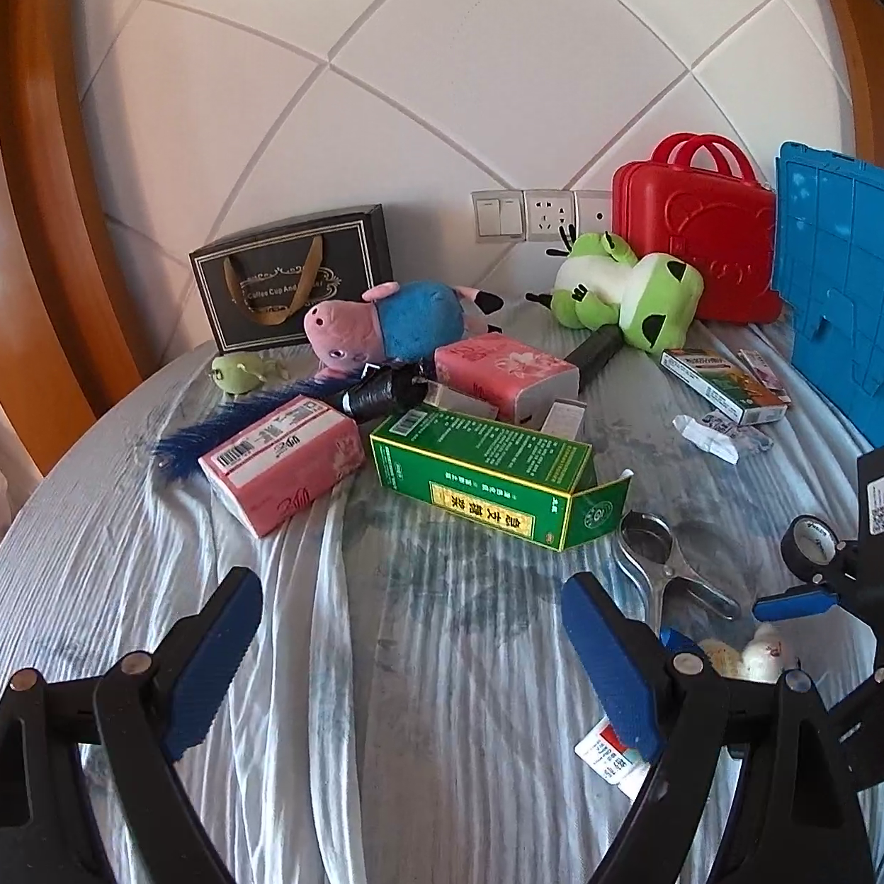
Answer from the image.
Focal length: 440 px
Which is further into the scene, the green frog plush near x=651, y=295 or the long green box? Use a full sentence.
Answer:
Comparing the long green box and the green frog plush near x=651, y=295, the more distant object is the green frog plush.
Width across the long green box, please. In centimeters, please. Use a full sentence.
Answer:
A gripper closing on the long green box needs an opening of about 7.3 centimetres.
